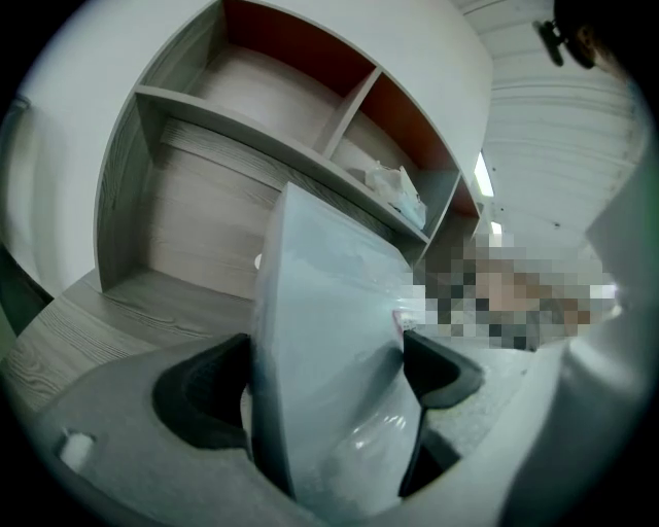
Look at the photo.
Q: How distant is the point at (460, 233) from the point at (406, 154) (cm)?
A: 35.4 cm
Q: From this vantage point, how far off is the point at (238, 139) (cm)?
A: 20.6 cm
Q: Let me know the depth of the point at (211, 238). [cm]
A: 28.3 cm
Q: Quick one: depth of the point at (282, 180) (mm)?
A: 283 mm
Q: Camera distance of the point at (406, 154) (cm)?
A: 36.4 cm
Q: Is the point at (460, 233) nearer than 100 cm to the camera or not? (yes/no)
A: Yes
